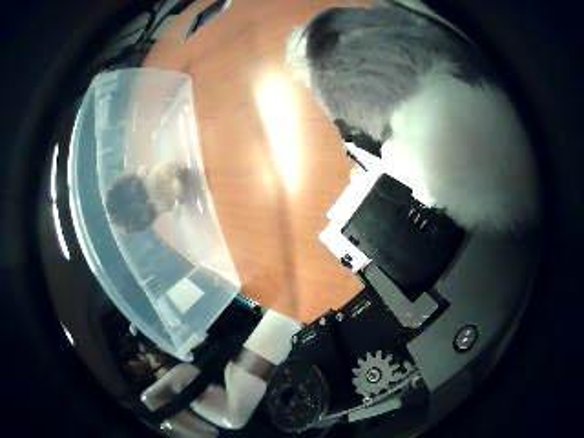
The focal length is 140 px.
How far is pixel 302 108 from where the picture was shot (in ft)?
0.306

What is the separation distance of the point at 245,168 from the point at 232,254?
0.485 ft

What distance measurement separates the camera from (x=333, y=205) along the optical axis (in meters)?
0.115

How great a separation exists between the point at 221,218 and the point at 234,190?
5.8 centimetres

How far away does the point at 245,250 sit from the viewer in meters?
0.196

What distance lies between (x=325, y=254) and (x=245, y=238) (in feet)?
0.361

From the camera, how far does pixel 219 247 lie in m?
0.202

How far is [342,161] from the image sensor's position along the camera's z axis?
9.8 centimetres

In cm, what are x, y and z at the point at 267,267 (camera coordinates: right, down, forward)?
(-3.0, 7.4, 18.9)

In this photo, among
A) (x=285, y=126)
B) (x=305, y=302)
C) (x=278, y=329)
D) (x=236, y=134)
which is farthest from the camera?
(x=278, y=329)

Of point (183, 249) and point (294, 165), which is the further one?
point (183, 249)

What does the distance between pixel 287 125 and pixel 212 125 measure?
10.5 centimetres

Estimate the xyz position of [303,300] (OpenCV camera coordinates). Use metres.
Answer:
(0.024, 0.125, 0.183)

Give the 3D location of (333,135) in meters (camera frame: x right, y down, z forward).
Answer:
(0.034, -0.061, 0.093)

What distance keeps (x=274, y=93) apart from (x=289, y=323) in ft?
1.298

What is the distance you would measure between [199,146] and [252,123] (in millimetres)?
99

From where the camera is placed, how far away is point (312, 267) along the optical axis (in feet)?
0.494

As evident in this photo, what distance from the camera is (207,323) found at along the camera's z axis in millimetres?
164

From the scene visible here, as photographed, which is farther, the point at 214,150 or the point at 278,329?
the point at 278,329

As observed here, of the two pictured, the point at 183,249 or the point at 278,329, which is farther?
the point at 278,329

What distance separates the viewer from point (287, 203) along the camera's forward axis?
0.134 meters

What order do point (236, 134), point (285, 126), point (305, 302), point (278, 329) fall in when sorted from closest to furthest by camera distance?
point (285, 126) < point (236, 134) < point (305, 302) < point (278, 329)

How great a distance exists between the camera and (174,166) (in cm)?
12.7
